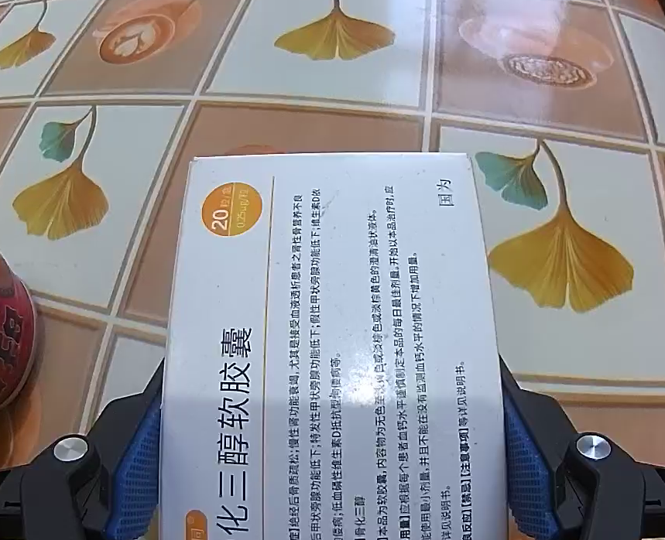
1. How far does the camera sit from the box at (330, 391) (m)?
0.10 metres
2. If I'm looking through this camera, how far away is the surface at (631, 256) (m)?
0.16 metres
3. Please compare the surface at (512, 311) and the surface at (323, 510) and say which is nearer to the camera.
the surface at (323, 510)
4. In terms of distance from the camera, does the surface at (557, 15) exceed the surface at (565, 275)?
yes
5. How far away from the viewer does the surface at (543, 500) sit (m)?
0.07 metres
